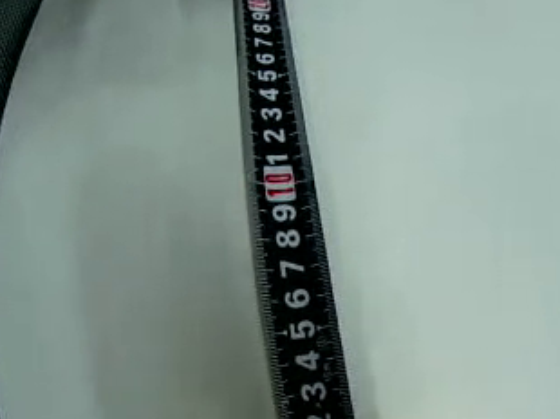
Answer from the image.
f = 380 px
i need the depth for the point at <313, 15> approximately 0.170 m
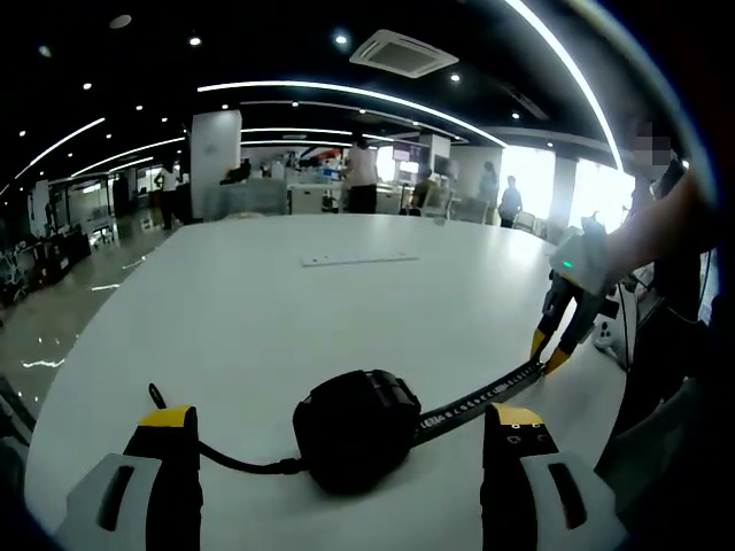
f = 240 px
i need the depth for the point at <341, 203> approximately 3.224 m
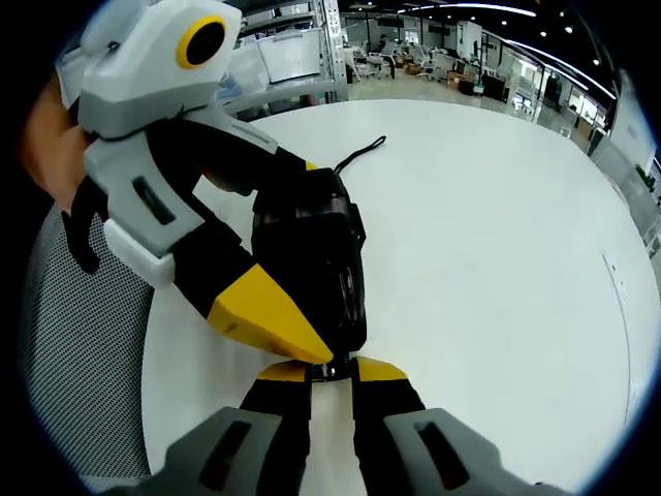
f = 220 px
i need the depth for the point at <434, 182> approximately 0.204 m
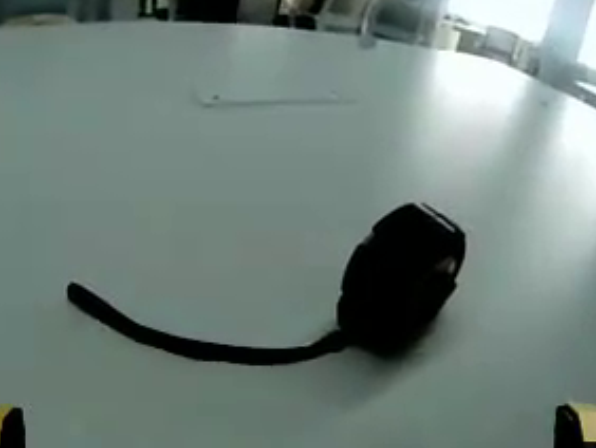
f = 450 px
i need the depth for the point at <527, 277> approximately 0.387 m
